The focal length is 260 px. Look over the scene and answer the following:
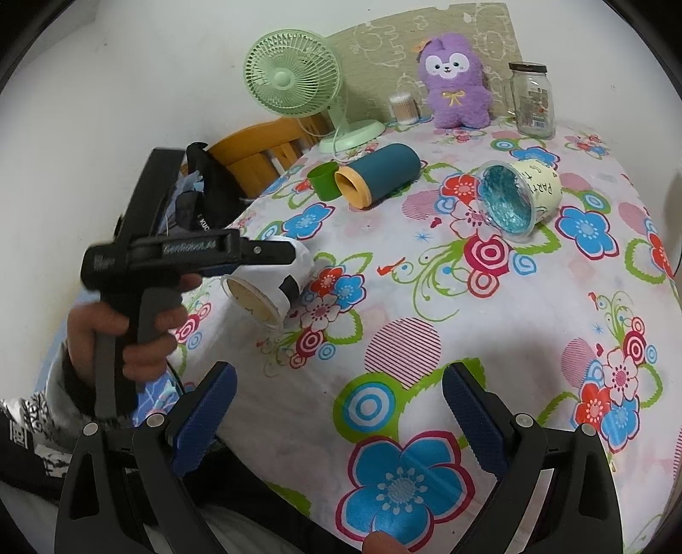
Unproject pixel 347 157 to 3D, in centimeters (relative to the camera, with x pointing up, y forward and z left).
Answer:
(28.1, 49.8, -1.8)

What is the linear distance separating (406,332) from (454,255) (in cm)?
9.1

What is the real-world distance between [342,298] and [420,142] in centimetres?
37.0

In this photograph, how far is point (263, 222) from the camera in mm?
443

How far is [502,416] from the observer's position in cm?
6.8

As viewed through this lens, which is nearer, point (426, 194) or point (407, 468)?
point (407, 468)

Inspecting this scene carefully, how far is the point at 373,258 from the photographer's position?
271 mm

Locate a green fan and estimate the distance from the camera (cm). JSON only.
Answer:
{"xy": [298, 81], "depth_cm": 38.5}

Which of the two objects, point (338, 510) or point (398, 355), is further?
point (398, 355)

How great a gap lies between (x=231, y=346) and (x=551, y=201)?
365 mm

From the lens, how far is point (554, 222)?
200 mm

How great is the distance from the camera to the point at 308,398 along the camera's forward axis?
0.655ft

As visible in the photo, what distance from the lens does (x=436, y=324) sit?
7.74 inches

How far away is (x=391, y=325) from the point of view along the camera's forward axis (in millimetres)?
213

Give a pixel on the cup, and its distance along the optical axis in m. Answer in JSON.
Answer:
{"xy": [277, 281], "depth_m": 0.225}

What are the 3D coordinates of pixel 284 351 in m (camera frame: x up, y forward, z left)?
(-0.057, 0.241, 0.051)

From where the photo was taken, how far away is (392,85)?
0.486m

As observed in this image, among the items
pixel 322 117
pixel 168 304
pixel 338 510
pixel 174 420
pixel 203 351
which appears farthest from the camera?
pixel 322 117

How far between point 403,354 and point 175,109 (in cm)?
133.9
